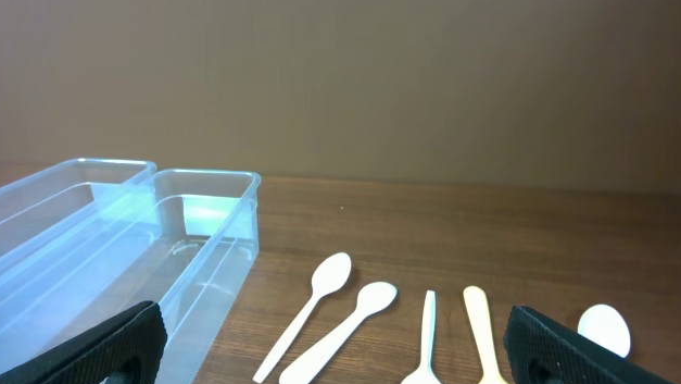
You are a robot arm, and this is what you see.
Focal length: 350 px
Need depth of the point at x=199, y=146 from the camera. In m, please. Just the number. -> 0.648
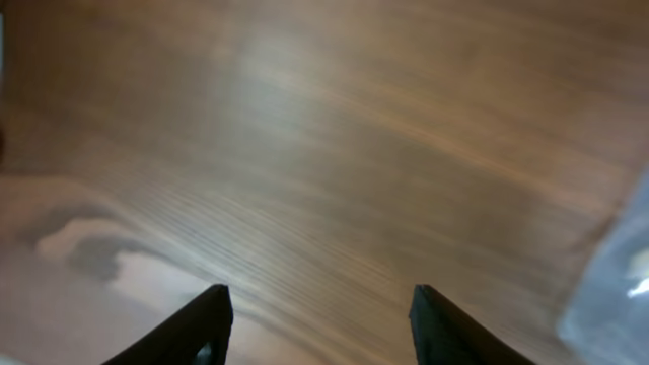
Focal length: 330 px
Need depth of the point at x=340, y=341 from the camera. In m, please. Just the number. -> 0.330
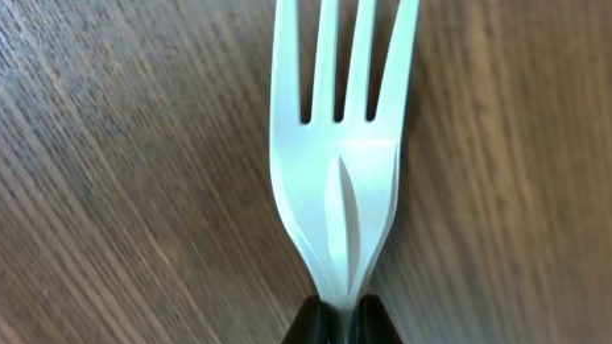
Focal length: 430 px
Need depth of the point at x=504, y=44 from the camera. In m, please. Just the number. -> 0.087
